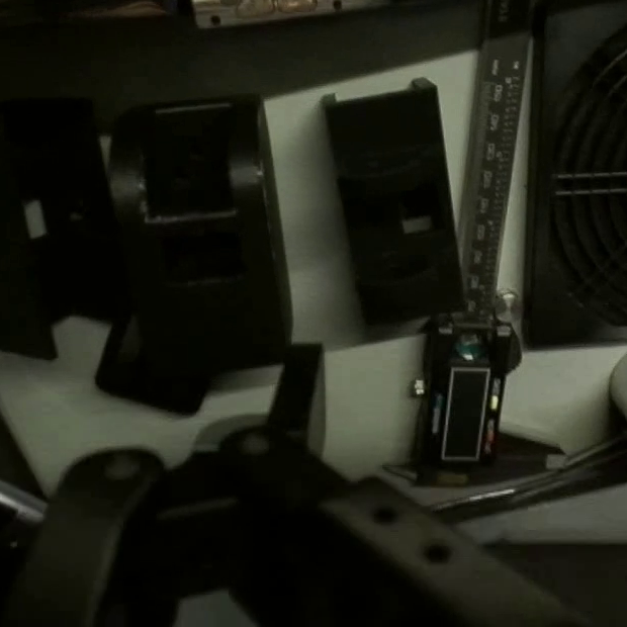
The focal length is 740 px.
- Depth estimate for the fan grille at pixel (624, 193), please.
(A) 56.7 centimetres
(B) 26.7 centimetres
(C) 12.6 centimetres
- B
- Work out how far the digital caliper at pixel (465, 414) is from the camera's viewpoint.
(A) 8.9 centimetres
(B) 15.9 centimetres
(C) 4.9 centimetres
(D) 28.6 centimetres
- D
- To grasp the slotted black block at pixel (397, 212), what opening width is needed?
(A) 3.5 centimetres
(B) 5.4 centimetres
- A
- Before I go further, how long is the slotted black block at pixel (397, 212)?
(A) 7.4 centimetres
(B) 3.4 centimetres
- A
